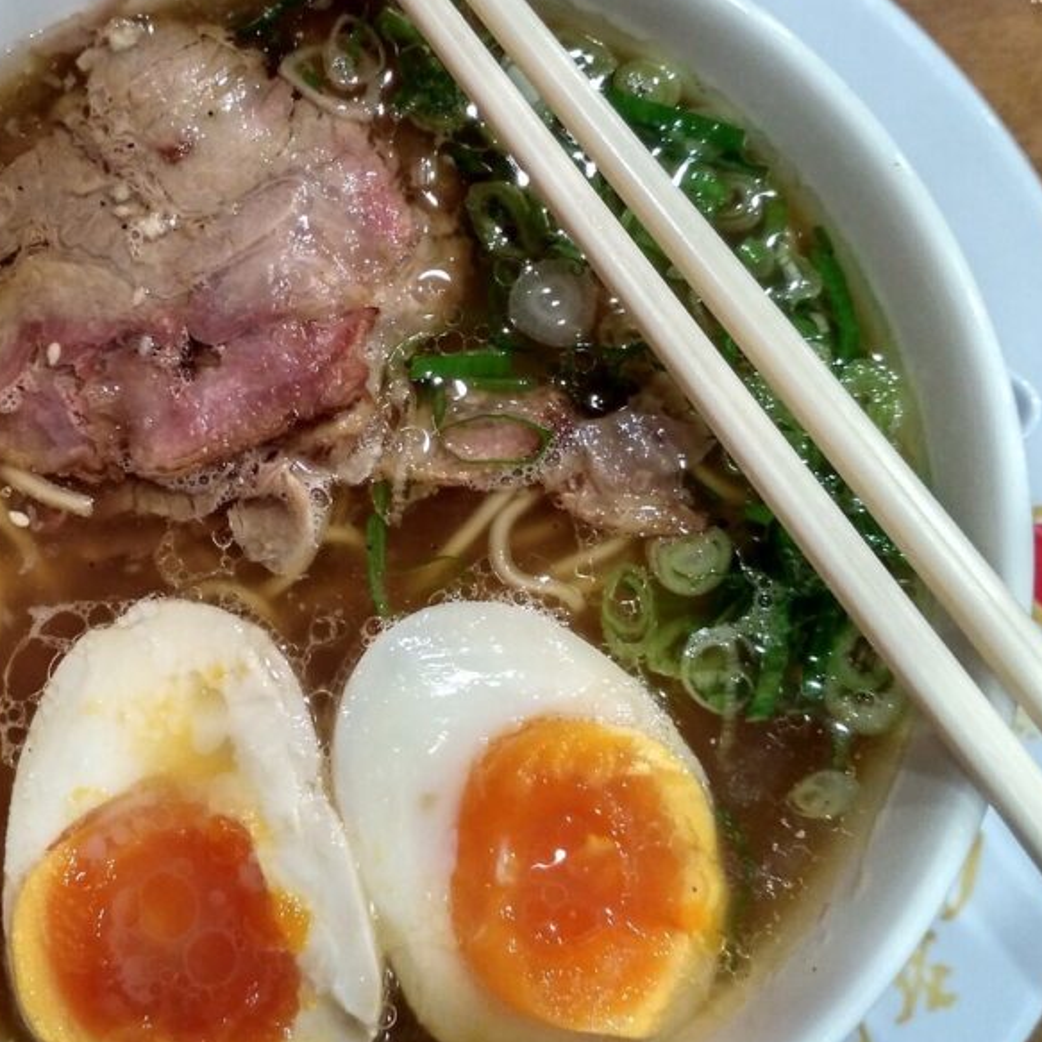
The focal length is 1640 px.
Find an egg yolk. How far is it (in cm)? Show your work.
Pixel: (587, 880)
Endpoints: (546, 721), (630, 1037)
Size in pixels = sqrt((630 - 546)^2 + (1037 - 721)^2) = 327 px
Real size ≈ 3.7 cm
Depth = focal length * real size / size in pixels = 1640 * 3.7 / 327 = 18.6 cm
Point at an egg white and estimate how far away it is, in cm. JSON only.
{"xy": [424, 783], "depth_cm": 19.5}
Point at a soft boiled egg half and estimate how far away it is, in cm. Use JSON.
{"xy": [528, 840], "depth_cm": 18.8}
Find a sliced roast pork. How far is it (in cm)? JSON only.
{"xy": [226, 310], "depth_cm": 20.4}
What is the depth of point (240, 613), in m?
0.203
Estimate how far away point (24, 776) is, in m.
0.198
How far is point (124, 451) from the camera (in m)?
0.206
